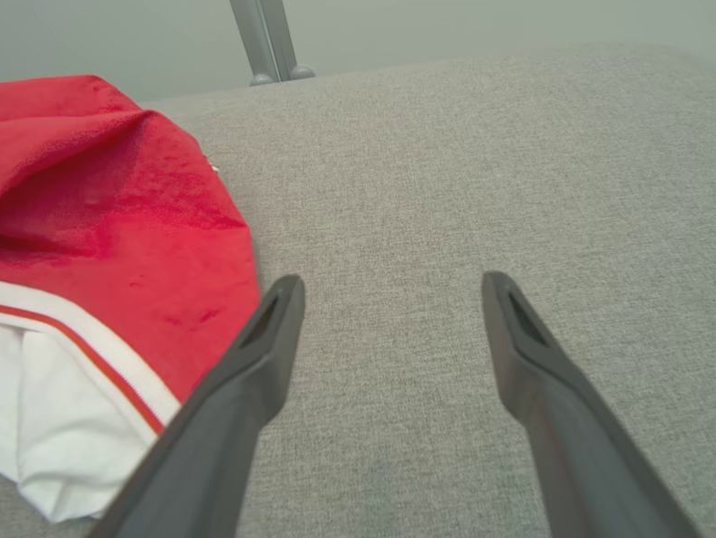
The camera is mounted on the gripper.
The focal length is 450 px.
Comparing the point at 450,459 and the point at 565,267, the smaller distance from the camera belongs to the point at 450,459.
Of the point at 436,72 and the point at 108,223, the lower depth value goes to the point at 108,223.
In this image, the depth of the point at 568,289 is roughly 206 millimetres.
Comparing the point at 307,89 with the point at 156,217, the nearer to the camera is the point at 156,217.
